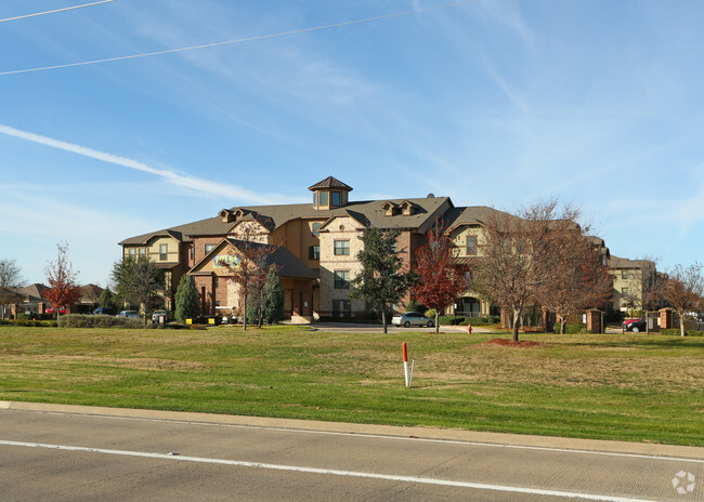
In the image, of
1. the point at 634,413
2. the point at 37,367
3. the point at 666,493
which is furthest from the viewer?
the point at 37,367

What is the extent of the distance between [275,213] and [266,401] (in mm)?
59264

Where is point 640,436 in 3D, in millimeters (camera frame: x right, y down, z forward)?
(5137, 3305, 11586)

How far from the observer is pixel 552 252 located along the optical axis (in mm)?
33312

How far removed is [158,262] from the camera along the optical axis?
254 ft

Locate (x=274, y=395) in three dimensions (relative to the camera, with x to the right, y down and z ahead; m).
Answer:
(-1.98, 3.69, 16.61)

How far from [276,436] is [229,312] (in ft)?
163

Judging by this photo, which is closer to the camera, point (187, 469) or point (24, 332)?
point (187, 469)

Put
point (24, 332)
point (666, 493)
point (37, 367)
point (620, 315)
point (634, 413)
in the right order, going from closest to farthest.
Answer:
point (666, 493) < point (634, 413) < point (37, 367) < point (24, 332) < point (620, 315)

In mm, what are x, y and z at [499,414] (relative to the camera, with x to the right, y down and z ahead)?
(3179, 3528, 14000)

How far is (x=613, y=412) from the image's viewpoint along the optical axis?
48.5 feet

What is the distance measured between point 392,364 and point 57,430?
14.3 meters

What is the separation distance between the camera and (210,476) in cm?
841

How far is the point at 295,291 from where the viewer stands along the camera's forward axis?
6150 centimetres

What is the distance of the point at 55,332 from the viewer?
1654 inches

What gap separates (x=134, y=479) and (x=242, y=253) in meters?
40.5

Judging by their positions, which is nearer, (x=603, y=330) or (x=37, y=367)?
(x=37, y=367)

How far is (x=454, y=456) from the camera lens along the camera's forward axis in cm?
988

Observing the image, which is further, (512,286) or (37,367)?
(512,286)

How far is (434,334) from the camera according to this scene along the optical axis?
119 ft

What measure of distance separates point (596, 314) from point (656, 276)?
38.1m

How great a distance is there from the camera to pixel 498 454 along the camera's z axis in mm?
9992

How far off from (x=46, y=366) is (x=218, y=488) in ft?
63.1
